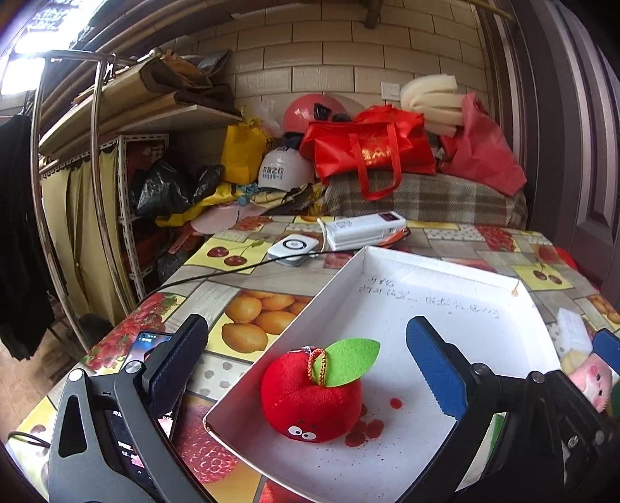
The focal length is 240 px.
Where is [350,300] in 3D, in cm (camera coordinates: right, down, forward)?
(5.3, 5.6, 28.1)

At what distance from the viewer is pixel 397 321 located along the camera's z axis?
0.787 ft

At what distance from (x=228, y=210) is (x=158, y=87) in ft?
1.582

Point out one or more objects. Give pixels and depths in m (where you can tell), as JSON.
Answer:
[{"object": "white power bank", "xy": [364, 230], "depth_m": 0.411}, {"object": "pink plush toy", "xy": [593, 380]}, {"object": "red plush apple", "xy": [310, 398], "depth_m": 0.115}, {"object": "phone", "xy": [147, 348]}, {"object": "shallow white box", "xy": [445, 309], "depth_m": 0.252}]

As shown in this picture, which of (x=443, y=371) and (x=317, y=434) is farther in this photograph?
(x=317, y=434)

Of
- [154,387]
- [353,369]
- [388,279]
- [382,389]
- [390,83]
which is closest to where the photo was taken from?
[154,387]

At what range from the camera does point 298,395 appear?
117 millimetres

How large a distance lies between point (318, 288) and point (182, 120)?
0.773m

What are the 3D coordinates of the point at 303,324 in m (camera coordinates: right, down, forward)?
(-0.002, 0.062, 0.201)

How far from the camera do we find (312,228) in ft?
1.699

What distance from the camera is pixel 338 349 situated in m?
0.133

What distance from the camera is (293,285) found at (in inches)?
12.55

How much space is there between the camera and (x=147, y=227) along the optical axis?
0.849m

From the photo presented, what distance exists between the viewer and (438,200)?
2.107 ft

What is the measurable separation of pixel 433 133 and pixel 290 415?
3.003ft

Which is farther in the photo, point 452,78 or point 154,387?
point 452,78

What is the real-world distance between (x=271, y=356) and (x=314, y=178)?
2.426 feet

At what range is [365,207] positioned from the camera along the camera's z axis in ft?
2.280
